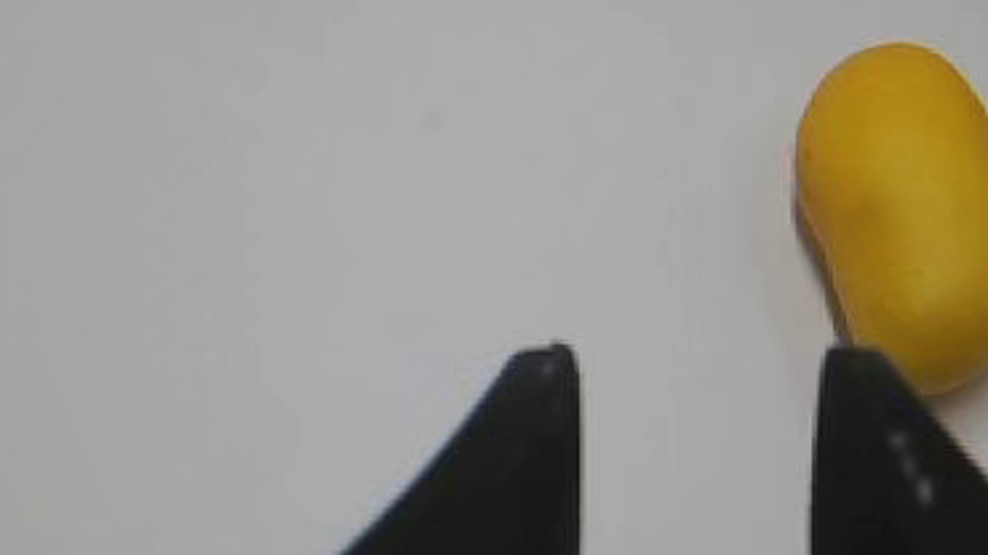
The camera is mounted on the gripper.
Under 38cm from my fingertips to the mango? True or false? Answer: True
